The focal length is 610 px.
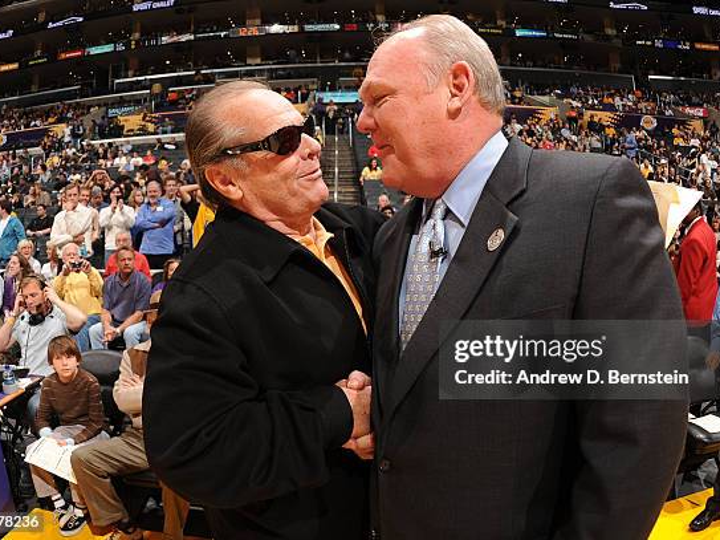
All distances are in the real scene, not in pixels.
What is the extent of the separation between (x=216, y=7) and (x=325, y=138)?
19.9 meters

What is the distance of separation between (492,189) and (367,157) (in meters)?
12.7

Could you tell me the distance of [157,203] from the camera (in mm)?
7235

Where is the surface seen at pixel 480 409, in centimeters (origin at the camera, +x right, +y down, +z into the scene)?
(22, 25, 111)

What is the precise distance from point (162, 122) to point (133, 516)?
2079 cm

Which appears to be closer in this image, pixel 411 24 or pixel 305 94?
pixel 411 24

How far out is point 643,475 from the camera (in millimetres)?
1017

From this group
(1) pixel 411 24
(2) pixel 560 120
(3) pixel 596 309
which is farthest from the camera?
(2) pixel 560 120

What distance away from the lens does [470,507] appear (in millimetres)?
1137

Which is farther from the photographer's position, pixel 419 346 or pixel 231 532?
pixel 231 532

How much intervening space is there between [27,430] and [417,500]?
4725 millimetres

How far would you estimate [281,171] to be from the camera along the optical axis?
4.84ft

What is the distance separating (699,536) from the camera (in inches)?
129

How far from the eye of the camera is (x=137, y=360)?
355cm

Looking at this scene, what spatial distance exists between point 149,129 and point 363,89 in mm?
22676

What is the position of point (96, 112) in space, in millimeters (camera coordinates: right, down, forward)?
(-11645, -6964, 27210)

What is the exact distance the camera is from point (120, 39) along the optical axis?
111 feet

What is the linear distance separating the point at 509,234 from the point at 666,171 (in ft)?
51.5

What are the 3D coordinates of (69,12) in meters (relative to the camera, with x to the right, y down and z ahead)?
(-16.44, -14.56, 34.91)

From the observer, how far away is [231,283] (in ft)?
4.31

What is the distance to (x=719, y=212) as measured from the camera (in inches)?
476

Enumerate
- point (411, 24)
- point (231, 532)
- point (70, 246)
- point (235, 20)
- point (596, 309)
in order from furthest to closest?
1. point (235, 20)
2. point (70, 246)
3. point (231, 532)
4. point (411, 24)
5. point (596, 309)

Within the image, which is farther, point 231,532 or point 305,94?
point 305,94
